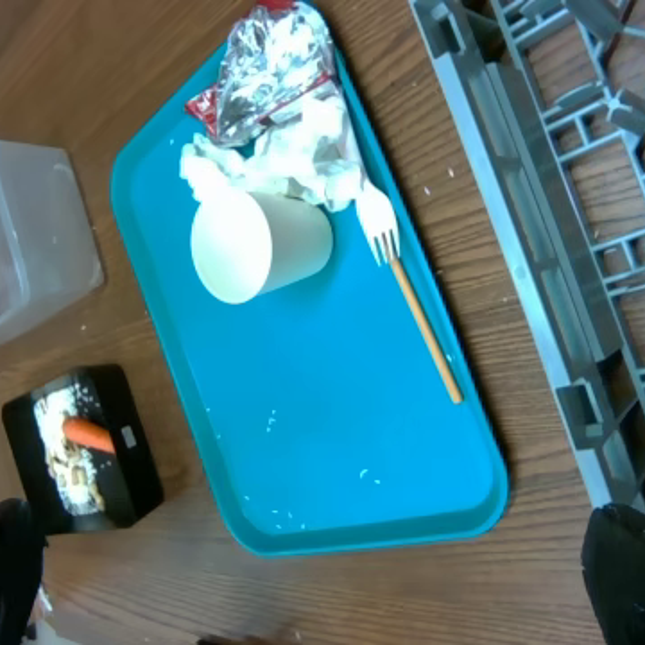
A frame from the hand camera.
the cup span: 9.9 cm
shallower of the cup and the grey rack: the grey rack
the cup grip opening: 6.7 cm
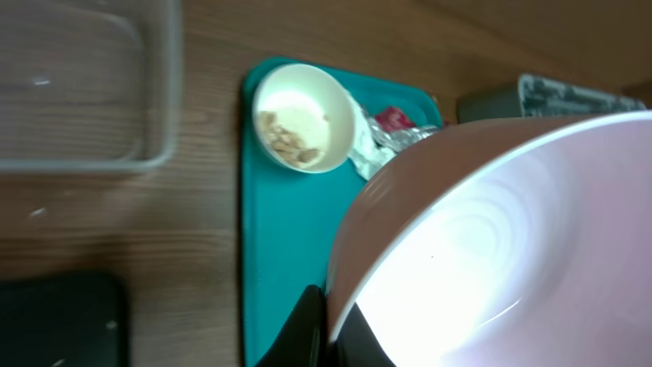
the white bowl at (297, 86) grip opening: 11.5 cm
